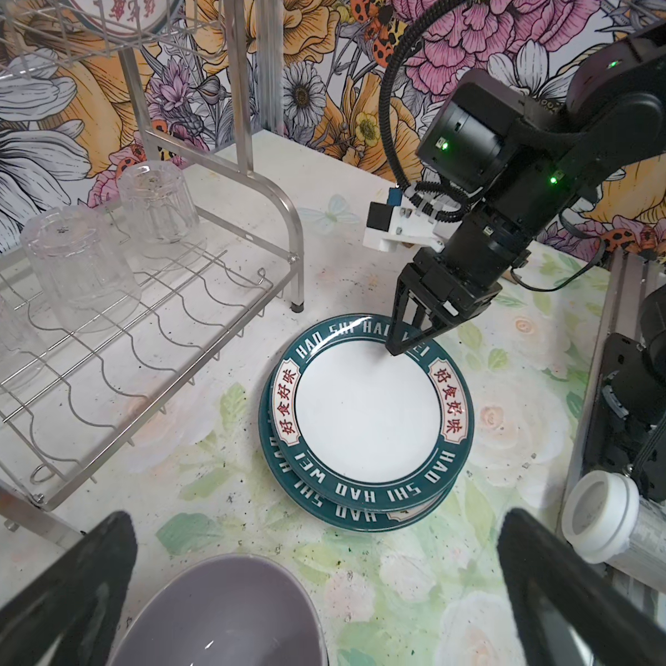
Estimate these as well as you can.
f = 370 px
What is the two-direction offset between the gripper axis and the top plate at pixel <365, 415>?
right 52 millimetres, down 173 millimetres
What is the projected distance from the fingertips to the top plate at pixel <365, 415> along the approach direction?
about 250 millimetres
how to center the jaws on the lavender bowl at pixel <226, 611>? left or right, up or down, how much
left 60 millimetres, down 185 millimetres
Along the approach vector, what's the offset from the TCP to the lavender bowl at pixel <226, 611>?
about 81 millimetres
